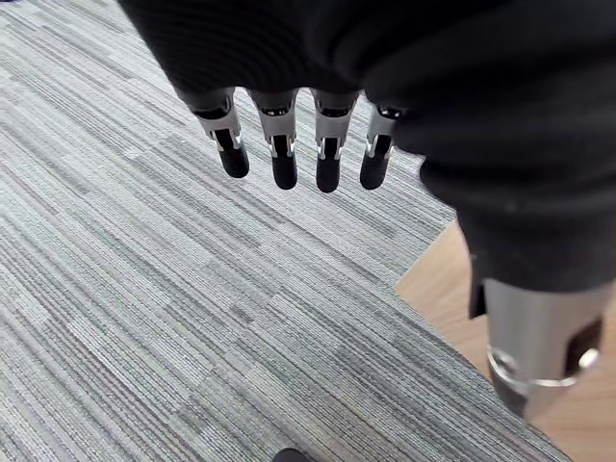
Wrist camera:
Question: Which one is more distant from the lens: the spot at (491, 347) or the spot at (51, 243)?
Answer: spot at (51, 243)

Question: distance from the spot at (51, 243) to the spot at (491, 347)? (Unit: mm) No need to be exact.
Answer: 733

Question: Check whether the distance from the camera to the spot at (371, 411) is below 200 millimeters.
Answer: No.

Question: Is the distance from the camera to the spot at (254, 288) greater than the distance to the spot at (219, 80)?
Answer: Yes.

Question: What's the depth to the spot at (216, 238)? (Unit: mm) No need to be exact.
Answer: 599

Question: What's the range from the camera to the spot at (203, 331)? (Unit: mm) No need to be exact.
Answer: 504

